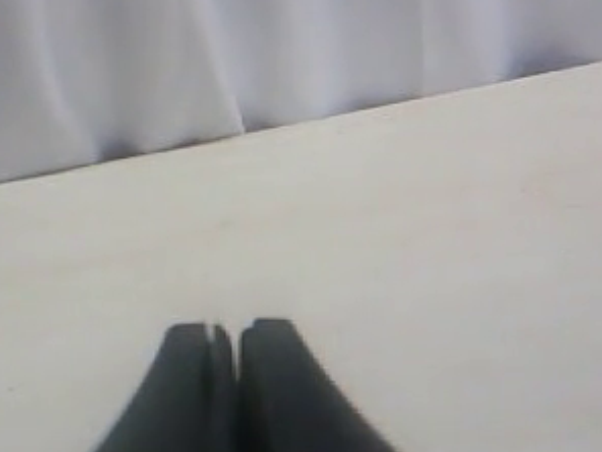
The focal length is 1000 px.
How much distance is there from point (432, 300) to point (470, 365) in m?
0.053

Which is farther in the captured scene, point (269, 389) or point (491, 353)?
point (491, 353)

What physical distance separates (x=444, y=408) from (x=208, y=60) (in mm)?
320

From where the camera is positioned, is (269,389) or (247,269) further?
(247,269)

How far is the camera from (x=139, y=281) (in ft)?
1.802

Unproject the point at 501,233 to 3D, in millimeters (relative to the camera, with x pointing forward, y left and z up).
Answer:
(545, -106, -3)

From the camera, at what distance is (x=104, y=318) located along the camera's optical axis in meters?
0.522

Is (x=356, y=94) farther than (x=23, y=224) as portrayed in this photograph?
Yes

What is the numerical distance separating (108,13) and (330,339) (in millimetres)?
281

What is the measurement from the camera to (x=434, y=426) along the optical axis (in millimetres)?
423

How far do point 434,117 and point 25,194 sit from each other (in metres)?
0.282

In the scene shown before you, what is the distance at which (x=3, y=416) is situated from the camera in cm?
46.2

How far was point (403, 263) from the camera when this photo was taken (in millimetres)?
532

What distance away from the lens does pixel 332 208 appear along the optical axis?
1.946ft

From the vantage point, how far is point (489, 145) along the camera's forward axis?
2.089 feet

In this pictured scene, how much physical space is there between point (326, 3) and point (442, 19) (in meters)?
0.082

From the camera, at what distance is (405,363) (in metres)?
0.460

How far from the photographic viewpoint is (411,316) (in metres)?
0.490

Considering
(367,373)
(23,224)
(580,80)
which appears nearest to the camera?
(367,373)

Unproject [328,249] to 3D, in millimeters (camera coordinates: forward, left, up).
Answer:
(553, -15, -13)

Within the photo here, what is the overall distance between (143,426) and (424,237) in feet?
1.535

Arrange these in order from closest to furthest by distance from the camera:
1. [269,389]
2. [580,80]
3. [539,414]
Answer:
[269,389] < [539,414] < [580,80]

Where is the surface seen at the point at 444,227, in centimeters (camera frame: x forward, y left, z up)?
(55.9, -7.8, 0.0)
